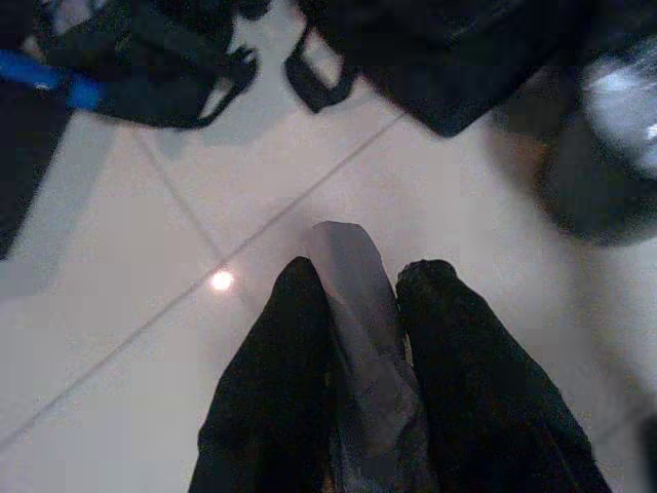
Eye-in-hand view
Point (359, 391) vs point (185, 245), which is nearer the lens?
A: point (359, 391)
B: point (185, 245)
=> A
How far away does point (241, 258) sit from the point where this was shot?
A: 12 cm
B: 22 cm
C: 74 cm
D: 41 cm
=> C
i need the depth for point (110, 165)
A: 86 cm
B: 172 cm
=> A
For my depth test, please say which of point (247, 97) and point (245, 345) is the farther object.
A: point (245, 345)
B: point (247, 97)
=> B
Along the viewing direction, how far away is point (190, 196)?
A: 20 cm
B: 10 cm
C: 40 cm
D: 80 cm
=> D
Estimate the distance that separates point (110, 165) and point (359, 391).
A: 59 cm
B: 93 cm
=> B
